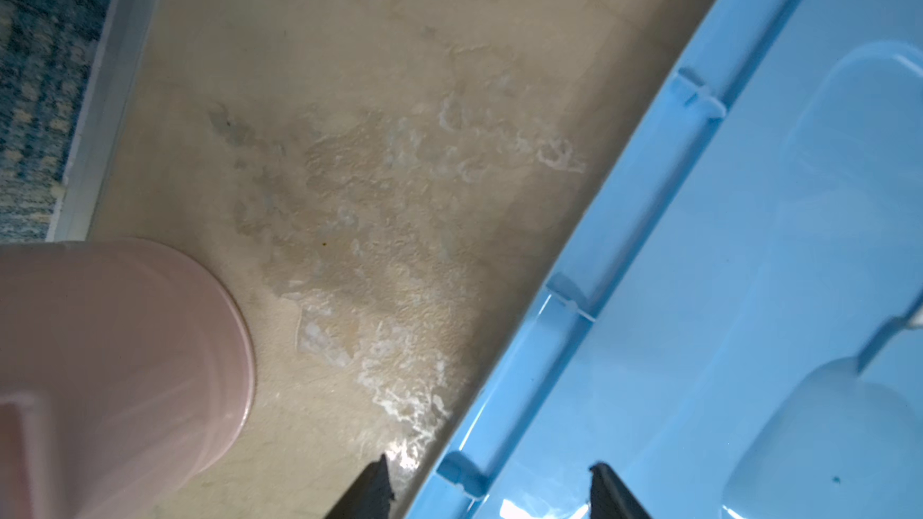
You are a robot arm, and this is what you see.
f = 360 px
Picture a shutter sliding down over the image from the top. Which gets covered first: the cup seen at (x=110, y=387) or the lid seen at (x=771, y=305)? Answer: The lid
If the cup seen at (x=110, y=387) is the target, which direction of camera turn would worsen the aim, left or right? Answer: Right
Of the left or right border of the picture, which does the lid seen at (x=771, y=305) sit nearer to? Answer: Right
In this frame rotated by 180 degrees, is the lid seen at (x=771, y=305) to the right or left of the cup seen at (x=110, y=387)? Answer: Left
